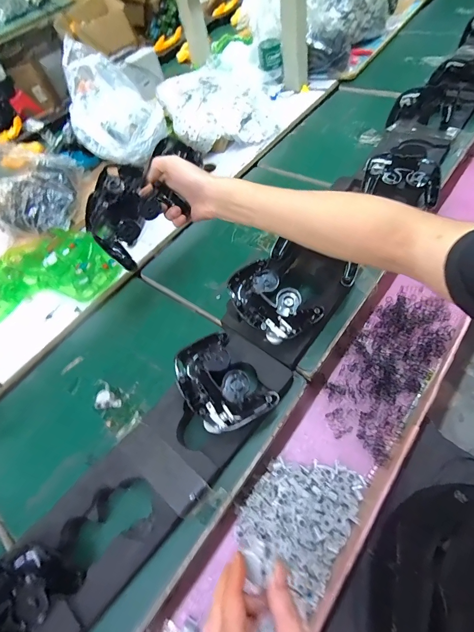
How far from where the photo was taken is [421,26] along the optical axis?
1.113m

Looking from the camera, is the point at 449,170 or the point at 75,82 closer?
the point at 449,170

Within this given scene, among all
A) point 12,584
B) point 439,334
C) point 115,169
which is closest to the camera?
point 12,584

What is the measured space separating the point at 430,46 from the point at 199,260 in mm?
1046

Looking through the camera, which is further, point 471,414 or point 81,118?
point 471,414

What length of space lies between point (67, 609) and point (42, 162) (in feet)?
2.679

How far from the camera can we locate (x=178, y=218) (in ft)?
1.637

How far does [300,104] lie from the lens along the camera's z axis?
986 millimetres

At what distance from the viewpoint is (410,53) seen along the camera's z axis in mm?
1008

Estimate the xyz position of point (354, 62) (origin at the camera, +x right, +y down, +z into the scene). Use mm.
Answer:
(352, -758, 979)

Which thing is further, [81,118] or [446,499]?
[81,118]

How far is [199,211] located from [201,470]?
0.351m

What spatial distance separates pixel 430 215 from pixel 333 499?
15.01 inches

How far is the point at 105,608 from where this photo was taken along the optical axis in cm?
35.4

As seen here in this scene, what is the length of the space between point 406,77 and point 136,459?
1.165 metres

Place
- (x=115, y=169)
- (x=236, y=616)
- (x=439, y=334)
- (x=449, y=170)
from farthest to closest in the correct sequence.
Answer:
(x=115, y=169)
(x=449, y=170)
(x=439, y=334)
(x=236, y=616)

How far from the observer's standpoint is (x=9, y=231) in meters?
0.749

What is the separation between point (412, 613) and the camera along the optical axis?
0.366 m

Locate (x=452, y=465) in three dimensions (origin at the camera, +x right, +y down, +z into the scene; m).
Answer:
(0.342, 0.238, 0.519)

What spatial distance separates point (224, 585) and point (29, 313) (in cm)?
59.3

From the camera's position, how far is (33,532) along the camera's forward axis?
371 mm

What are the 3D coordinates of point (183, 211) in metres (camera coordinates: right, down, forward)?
(-0.081, -0.159, 0.498)

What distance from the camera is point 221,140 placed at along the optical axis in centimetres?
83.1
